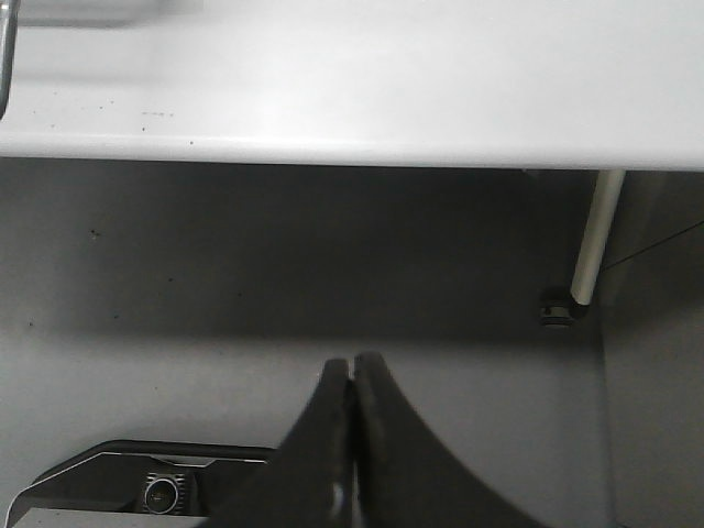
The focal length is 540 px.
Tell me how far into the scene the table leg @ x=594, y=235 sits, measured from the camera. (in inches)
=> I'd say 35.4in.
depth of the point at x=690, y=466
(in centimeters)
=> Maybe 69.6cm.
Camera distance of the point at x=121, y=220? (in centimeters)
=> It's about 113.9cm away.
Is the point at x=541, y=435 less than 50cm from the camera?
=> no
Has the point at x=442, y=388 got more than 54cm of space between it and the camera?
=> yes
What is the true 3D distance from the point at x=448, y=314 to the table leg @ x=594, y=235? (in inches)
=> Roughly 12.1in in a straight line.
